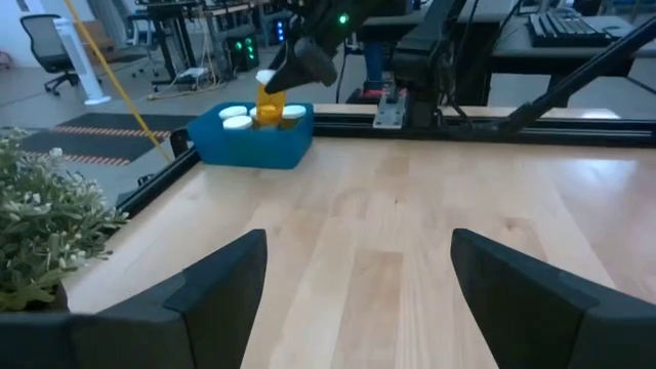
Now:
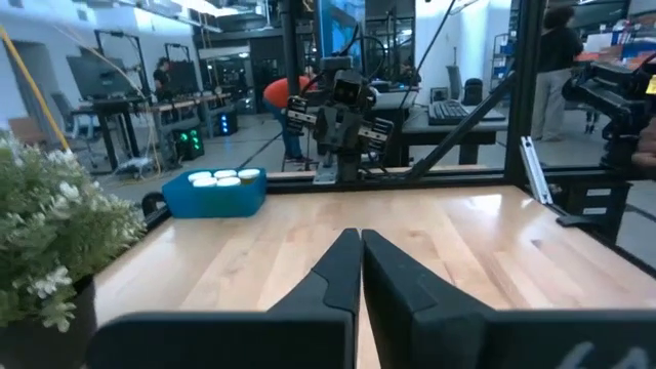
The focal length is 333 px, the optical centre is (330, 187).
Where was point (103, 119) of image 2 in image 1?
[158, 24]
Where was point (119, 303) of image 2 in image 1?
[123, 286]
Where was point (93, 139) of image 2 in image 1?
[153, 46]
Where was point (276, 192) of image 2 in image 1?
[326, 134]
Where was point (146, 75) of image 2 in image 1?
out of view
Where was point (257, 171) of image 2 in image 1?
[303, 109]
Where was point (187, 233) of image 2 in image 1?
[214, 186]
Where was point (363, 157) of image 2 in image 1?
[440, 95]
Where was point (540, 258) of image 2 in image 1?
out of view
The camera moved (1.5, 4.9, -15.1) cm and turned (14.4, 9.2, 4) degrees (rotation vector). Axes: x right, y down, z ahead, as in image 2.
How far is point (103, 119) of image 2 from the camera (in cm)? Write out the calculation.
Match in image 1: (158, 24)
Lens distortion: small
With the camera's turn undone = (158, 24) rotated by (-14.4, -9.2, -4) degrees = (94, 121)
Disparity in x = 94 - 103 = -9 px, too small to triangulate
Estimated depth ≈ 364.3 cm
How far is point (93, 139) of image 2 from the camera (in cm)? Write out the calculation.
Match in image 1: (153, 46)
Lens distortion: small
With the camera's turn undone = (153, 46) rotated by (-14.4, -9.2, -4) degrees = (86, 142)
Disparity in x = 86 - 93 = -7 px, too small to triangulate
Estimated depth ≈ 422.2 cm
